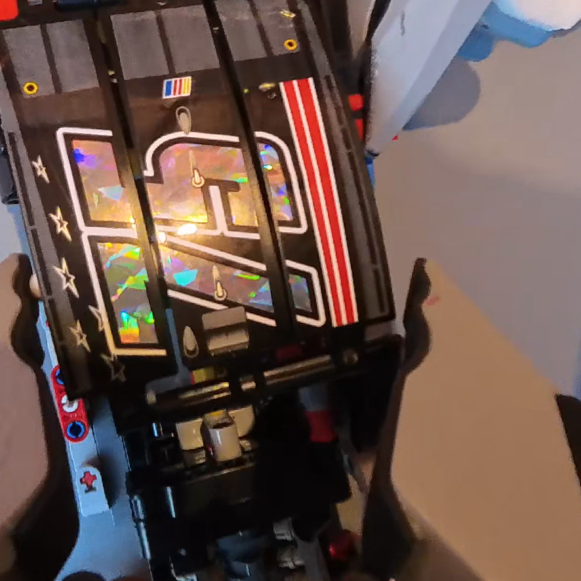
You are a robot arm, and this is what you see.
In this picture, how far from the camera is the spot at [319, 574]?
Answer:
0.132 metres
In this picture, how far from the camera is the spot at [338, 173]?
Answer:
0.123 metres
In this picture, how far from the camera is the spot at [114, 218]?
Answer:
0.110 metres
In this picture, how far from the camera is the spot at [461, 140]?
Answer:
0.212 metres
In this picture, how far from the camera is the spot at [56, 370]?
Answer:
0.143 metres
